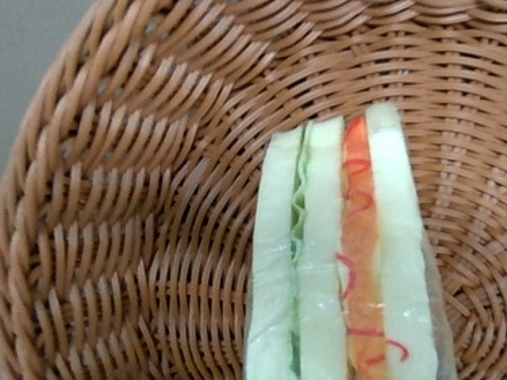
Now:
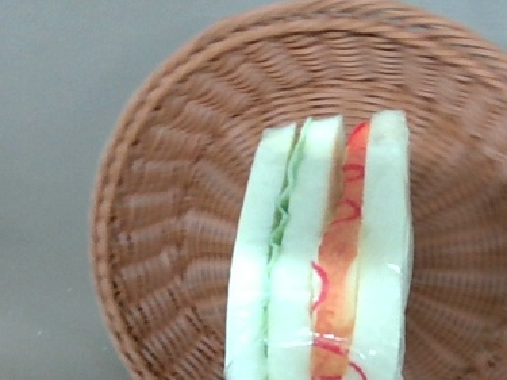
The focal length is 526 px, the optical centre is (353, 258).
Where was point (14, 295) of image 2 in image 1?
out of view
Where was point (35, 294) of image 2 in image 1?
out of view
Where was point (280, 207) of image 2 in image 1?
moved
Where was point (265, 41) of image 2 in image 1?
out of view
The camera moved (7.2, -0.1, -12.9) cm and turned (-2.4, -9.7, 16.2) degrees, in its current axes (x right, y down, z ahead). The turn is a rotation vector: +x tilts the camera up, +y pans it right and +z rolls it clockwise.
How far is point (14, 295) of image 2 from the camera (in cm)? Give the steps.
Match in image 1: out of view, so can't triangulate
Estimated depth ≈ 39.1 cm
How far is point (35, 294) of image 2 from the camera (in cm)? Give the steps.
Match in image 1: out of view, so can't triangulate
Estimated depth ≈ 38.8 cm
